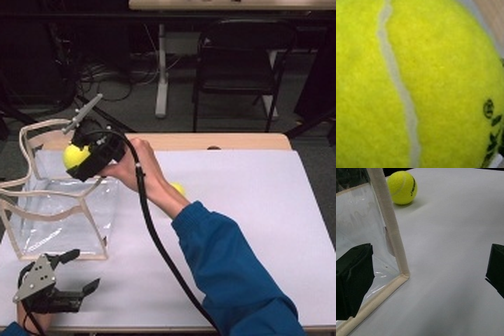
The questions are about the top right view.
Taking depth into account, the fuzzy yellow tennis ball at pixel <388, 99> and pixel <451, 82> are 14 millimeters apart.
The camera is separated from pixel <340, 63> by 62 millimeters.
Measured point to point, pixel <413, 113> and pixel <357, 146> are 13 millimeters apart.
From the lens, the fuzzy yellow tennis ball at pixel <388, 99> is about 62 millimeters away.
The direct distance between pixel <350, 117> and pixel <428, 126> works out to 16 millimeters.
The depth at pixel <413, 113> is 63 millimeters.
In camera coordinates, pixel <451, 82> has a depth of 66 millimeters.
